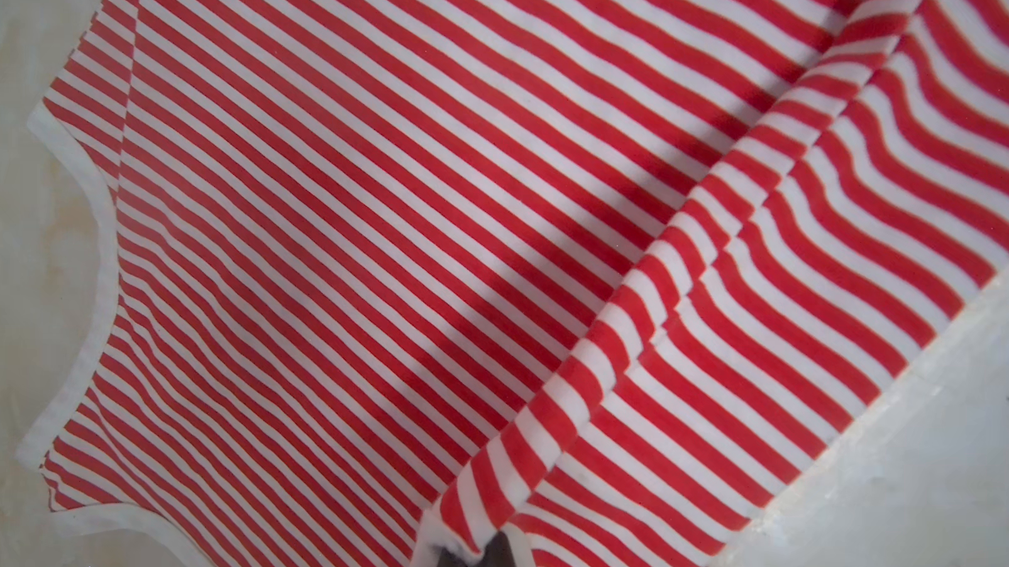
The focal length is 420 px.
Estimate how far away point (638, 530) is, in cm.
13.4
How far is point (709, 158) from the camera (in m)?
0.125
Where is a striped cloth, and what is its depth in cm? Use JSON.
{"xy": [548, 236], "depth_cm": 14.2}
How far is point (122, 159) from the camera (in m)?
0.198
